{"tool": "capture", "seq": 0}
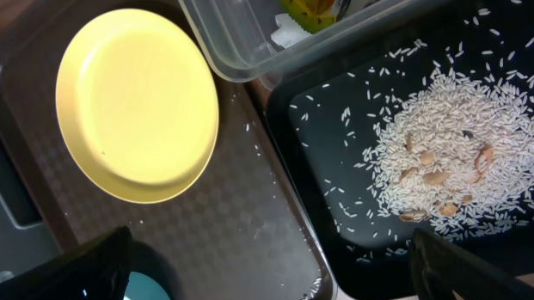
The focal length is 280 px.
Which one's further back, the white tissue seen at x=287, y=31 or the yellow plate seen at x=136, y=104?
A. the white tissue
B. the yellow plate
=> B
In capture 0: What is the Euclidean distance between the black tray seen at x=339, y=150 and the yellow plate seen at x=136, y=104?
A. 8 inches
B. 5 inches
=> A
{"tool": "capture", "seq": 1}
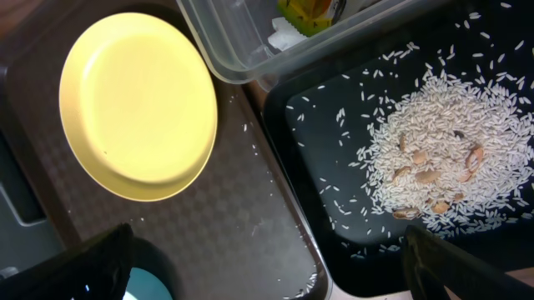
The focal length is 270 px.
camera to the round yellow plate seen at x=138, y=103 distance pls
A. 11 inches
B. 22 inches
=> A
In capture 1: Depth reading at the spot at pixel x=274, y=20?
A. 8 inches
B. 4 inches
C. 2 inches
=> A
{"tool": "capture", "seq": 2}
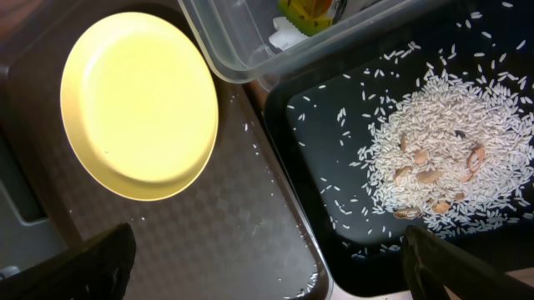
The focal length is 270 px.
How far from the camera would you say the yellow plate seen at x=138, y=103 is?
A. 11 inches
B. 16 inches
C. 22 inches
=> A
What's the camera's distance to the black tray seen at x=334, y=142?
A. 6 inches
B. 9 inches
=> B
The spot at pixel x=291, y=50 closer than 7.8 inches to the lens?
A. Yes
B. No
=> A
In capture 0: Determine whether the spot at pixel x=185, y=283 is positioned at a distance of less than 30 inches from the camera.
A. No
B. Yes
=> B
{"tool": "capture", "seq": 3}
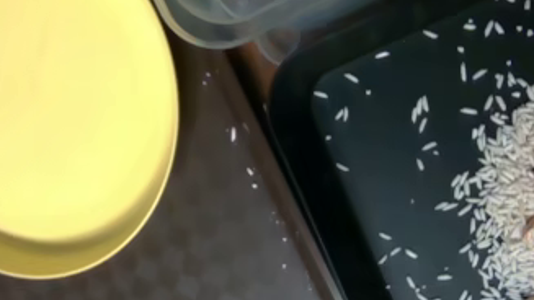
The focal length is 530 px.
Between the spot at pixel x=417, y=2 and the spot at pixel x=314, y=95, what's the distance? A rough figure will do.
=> 2 inches
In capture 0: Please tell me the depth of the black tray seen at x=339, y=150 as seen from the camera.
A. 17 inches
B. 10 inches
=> B
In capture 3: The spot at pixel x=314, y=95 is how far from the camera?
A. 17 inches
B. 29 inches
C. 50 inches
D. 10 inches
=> D
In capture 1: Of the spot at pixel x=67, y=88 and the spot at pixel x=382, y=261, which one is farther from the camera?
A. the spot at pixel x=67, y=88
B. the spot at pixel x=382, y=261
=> A
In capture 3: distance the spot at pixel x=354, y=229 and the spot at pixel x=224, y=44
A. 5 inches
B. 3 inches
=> A
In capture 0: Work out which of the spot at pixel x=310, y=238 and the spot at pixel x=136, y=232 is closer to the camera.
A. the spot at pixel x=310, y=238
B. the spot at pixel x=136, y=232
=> A
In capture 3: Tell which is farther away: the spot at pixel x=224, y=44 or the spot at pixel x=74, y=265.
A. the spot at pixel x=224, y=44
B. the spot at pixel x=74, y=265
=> B
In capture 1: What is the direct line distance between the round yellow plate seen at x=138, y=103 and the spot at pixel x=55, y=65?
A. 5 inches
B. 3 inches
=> A
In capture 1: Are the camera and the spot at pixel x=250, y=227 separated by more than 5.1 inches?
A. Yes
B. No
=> A
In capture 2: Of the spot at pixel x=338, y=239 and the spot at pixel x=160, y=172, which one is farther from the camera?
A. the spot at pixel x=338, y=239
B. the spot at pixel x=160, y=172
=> B
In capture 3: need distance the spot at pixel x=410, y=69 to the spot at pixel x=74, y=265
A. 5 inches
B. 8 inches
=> B
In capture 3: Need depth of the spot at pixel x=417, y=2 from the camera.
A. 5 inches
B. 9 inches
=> B
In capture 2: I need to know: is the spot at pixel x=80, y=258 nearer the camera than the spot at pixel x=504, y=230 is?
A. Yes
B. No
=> A
